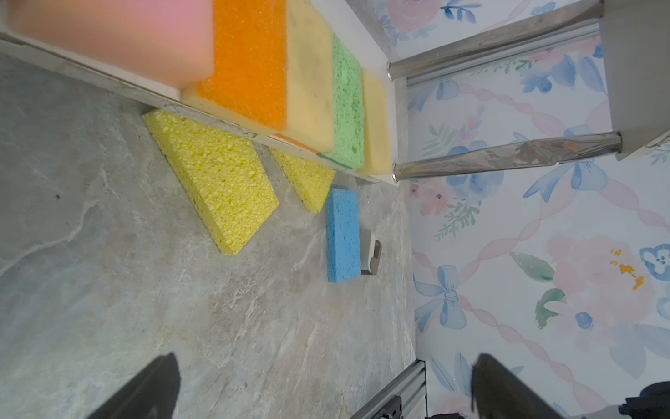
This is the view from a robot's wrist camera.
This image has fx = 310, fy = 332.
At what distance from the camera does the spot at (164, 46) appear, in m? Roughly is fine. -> 0.13 m
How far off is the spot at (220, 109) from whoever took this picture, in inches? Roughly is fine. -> 7 in
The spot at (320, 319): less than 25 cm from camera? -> no
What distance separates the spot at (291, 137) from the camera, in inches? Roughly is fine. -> 9 in
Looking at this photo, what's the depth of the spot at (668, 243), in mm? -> 600 mm
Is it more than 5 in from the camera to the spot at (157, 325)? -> yes
